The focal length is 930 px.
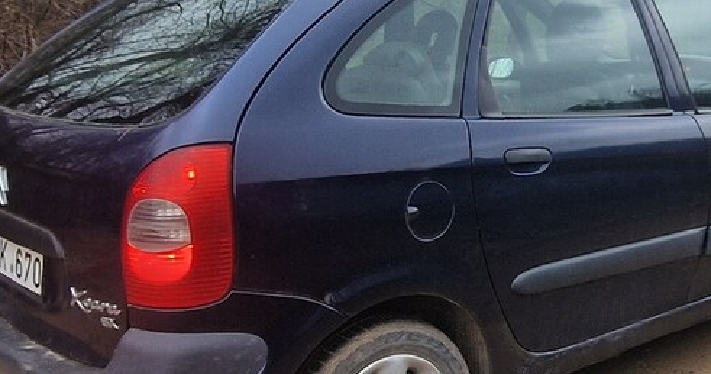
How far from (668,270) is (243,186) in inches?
64.8

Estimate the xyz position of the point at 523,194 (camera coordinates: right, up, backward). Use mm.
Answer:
(499, -24, -2704)

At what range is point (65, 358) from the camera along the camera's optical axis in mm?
2598

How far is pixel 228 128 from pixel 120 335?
0.57m

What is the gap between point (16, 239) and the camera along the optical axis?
277 cm

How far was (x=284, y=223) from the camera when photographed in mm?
2333

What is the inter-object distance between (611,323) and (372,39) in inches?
51.0

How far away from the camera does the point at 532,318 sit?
284 centimetres

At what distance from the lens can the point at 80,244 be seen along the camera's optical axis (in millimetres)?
2479

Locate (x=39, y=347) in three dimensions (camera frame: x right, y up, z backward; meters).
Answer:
(-0.82, -0.43, -2.71)

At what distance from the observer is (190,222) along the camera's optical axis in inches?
89.6

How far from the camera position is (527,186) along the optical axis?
272cm

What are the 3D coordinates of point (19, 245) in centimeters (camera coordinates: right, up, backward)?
(-89, -16, -276)

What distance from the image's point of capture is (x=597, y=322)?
3.03 m

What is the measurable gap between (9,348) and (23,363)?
5.0 inches

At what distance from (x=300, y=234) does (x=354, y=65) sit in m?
0.50

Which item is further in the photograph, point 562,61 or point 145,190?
point 562,61

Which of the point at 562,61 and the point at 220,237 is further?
the point at 562,61

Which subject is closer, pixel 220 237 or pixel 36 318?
pixel 220 237

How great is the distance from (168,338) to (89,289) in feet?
0.93

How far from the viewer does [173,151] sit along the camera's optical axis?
2302 mm
